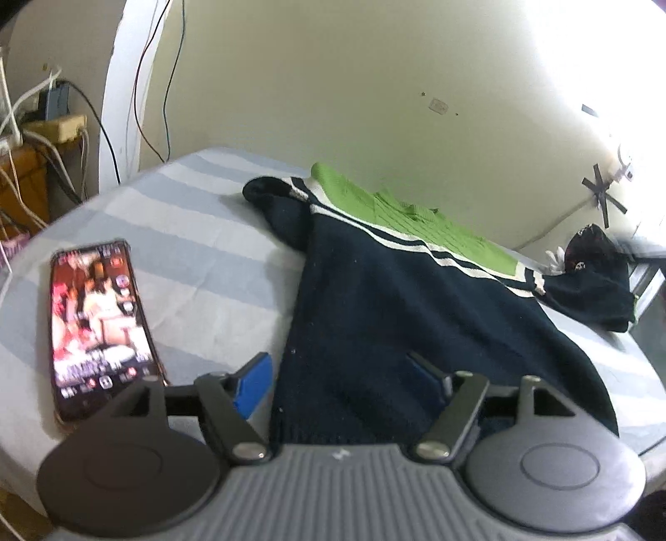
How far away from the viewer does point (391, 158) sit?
52.7 cm
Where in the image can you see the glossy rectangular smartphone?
(98, 325)
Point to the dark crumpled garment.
(595, 283)
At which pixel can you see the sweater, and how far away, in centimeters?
(400, 316), 25.6 cm
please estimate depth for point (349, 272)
27.4 cm
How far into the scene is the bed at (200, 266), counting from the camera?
25.1 cm
